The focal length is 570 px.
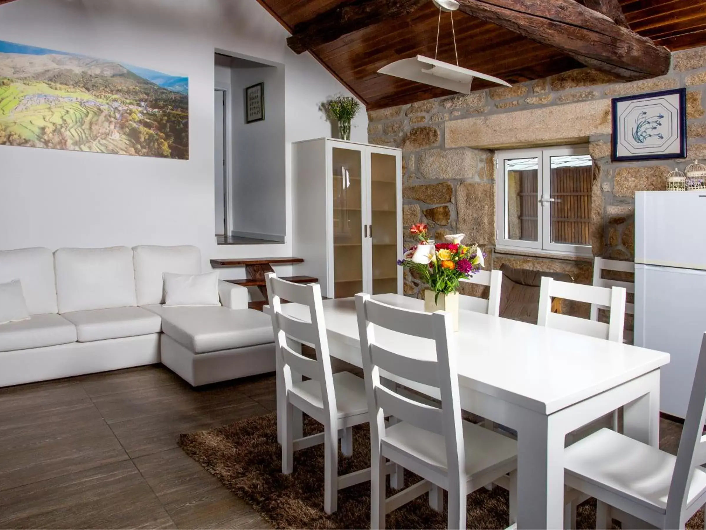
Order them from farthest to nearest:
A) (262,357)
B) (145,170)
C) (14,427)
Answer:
(145,170)
(262,357)
(14,427)

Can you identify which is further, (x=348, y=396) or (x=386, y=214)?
(x=386, y=214)

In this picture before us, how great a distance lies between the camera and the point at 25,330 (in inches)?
134

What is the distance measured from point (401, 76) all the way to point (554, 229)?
2494 mm

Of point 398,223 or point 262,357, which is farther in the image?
point 398,223

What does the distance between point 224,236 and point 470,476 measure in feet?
15.8

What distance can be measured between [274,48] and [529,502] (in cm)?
469

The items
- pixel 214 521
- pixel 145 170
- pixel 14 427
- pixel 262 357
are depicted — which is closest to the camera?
pixel 214 521

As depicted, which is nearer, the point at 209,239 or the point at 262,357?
the point at 262,357

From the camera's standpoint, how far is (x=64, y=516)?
2027mm

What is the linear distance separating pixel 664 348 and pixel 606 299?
1180 mm

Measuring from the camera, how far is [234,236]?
6077 millimetres

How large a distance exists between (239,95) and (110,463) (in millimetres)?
4324

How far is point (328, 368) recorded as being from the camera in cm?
204

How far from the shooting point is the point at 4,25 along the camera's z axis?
12.8ft

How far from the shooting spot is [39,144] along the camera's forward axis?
4.09 m

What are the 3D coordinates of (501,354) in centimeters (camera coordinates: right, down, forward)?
(48, 29, 188)

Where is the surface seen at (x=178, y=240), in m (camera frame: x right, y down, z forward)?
(-1.49, -0.21, 4.79)

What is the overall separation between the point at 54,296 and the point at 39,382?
0.69m

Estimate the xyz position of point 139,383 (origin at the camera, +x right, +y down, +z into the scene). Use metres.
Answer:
(-1.36, 0.76, 3.56)

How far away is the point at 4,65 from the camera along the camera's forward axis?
3.91 meters

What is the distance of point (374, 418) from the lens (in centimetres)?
187

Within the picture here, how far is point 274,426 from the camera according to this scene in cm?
287
